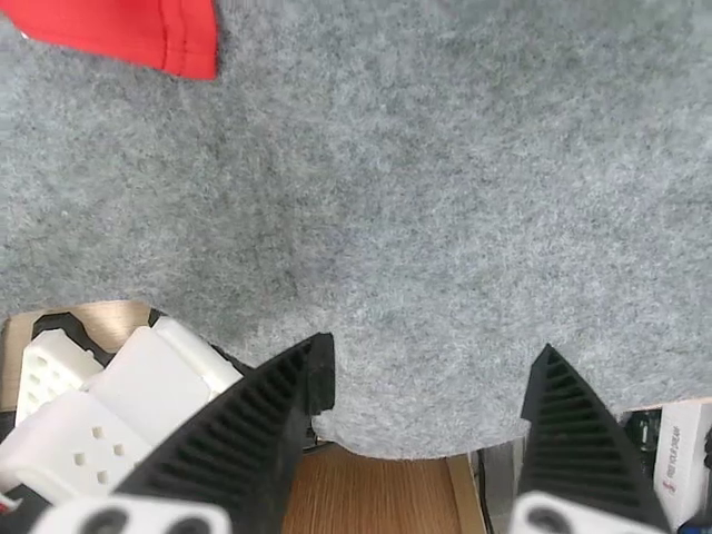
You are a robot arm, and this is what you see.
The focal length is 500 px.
How much distance separates the camera from point (492, 258) in millimeters?
Answer:
211 millimeters
closer one? point (139, 179) / the red shirt at pixel (135, 33)
Answer:
the red shirt at pixel (135, 33)
camera to point (296, 81) distance pls
(Unit: millimeters)
Answer:
185 millimeters
Is point (495, 151) less than 78 millimeters away from where the picture was taken?
Answer:
no
Tell me the distance from the viewpoint to point (463, 174). (Unit: millimeters)
Answer:
197 millimeters
